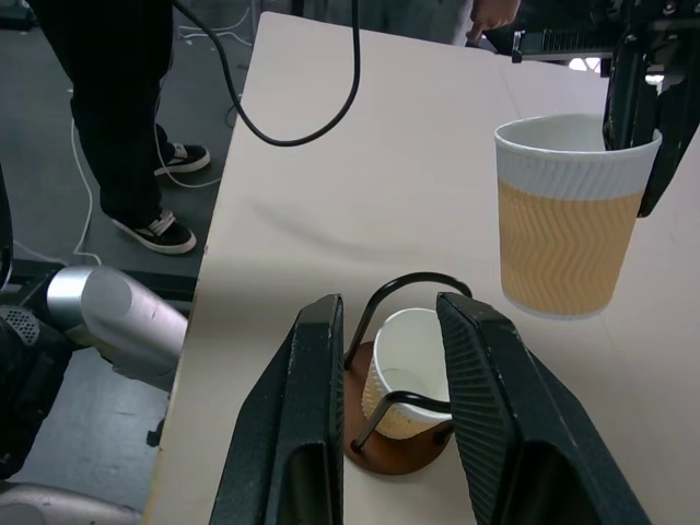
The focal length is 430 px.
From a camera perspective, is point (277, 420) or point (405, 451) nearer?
point (277, 420)

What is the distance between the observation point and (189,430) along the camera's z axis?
30.3cm

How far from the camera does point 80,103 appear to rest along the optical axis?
0.961 metres

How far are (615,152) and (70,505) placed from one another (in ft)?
1.642

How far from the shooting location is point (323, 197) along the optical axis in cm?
46.0

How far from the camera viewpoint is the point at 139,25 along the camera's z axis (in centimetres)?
88.6

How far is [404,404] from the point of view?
0.237m

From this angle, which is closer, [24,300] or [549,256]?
[549,256]

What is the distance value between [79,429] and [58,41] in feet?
2.930

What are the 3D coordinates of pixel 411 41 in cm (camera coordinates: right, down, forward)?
(11.2, -37.0, 71.7)

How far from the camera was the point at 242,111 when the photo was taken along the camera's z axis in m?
0.497

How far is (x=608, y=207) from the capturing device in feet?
0.629

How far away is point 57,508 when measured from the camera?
0.382 m

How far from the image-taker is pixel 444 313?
98 mm

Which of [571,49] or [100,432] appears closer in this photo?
[571,49]

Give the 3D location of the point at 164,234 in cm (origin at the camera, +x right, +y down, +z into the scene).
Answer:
(-55.2, -8.5, 132.0)

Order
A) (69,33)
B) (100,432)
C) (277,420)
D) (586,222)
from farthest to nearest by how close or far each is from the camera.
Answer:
(100,432)
(69,33)
(586,222)
(277,420)

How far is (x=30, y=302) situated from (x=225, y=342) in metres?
0.230

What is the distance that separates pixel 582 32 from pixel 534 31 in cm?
2.8

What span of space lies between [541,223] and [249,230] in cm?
28.0

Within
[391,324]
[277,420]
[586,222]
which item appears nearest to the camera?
[277,420]

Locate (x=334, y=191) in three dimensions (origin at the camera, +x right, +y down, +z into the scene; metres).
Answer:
(-0.011, -0.076, 0.467)

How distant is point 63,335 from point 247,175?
0.249 meters
